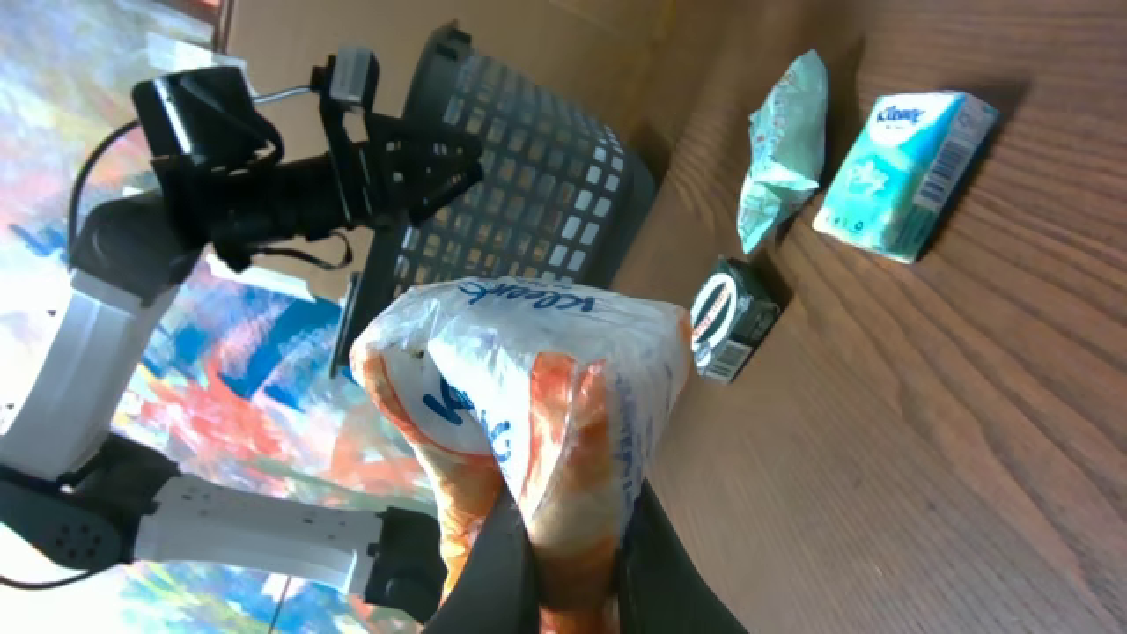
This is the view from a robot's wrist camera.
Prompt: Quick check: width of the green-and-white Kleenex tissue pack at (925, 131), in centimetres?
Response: 5.1 cm

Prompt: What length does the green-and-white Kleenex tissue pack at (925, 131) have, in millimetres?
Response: 73 mm

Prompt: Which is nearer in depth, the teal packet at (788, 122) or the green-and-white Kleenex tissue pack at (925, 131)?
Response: the green-and-white Kleenex tissue pack

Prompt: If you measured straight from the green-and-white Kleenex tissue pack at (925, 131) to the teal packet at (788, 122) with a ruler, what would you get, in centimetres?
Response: 10.9 cm

